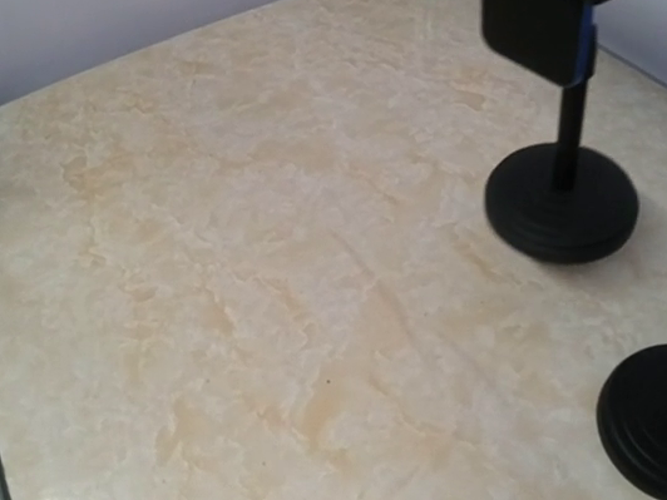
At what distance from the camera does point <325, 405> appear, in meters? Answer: Roughly 0.415 meters.
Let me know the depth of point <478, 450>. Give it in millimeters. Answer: I'd say 385 millimeters.
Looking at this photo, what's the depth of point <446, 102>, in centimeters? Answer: I'd estimate 63.1 centimeters.
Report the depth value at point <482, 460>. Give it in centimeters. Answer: Close to 38.1 centimeters.
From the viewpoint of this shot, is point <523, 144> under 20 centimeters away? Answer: No
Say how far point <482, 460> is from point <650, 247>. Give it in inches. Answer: Around 9.2 inches.
